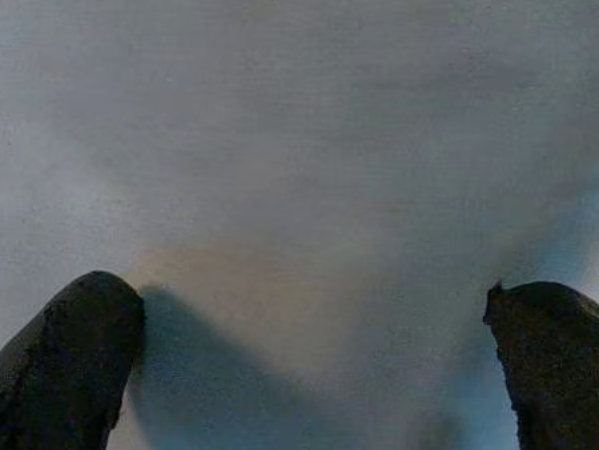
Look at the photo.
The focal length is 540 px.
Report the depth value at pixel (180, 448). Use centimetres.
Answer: Estimated at 10 centimeters.
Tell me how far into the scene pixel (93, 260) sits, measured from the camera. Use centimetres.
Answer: Around 11 centimeters.
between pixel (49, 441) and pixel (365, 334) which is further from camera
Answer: Pixel (365, 334) is more distant.
